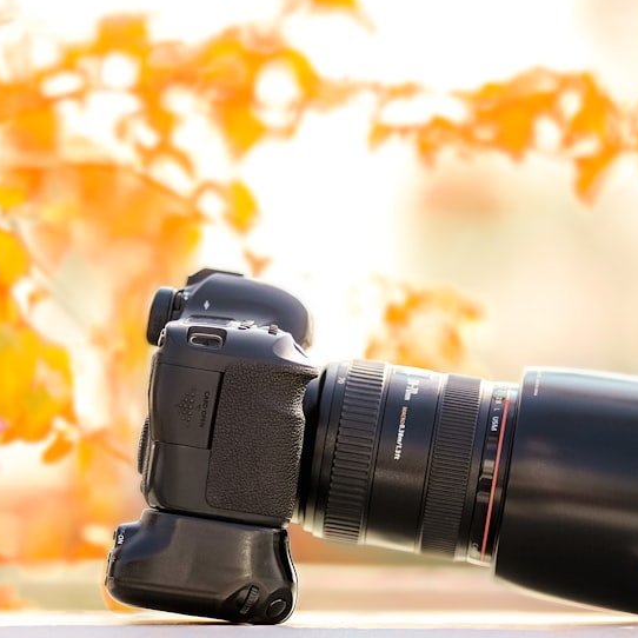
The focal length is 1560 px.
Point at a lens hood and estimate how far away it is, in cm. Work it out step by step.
Position in the image: (595, 487)
Edge pixels: (580, 600), (609, 374)
Size in pixels = sqrt((609 - 580)^2 + (600 - 374)^2) = 228 px
Physical size: about 10.2 cm
Depth = focal length * physical size / size in pixels = 1560 * 10.2 / 228 = 69.8 cm
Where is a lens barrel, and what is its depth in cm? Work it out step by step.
Position in the image: (403, 459)
Edge pixels: (308, 438), (499, 473)
Size in pixels = sqrt((499 - 308)^2 + (473 - 438)^2) = 194 px
Physical size: about 8.8 cm
Depth = focal length * physical size / size in pixels = 1560 * 8.8 / 194 = 70.8 cm
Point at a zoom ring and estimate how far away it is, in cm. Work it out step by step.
Position in the image: (354, 451)
Edge pixels: (340, 540), (369, 361)
Size in pixels = sqrt((369 - 340)^2 + (540 - 361)^2) = 181 px
Physical size: about 8.2 cm
Depth = focal length * physical size / size in pixels = 1560 * 8.2 / 181 = 70.7 cm
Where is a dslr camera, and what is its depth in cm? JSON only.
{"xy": [384, 467], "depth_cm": 70.6}
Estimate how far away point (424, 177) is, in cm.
111.4
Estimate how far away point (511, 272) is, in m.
1.14
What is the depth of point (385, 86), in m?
1.07
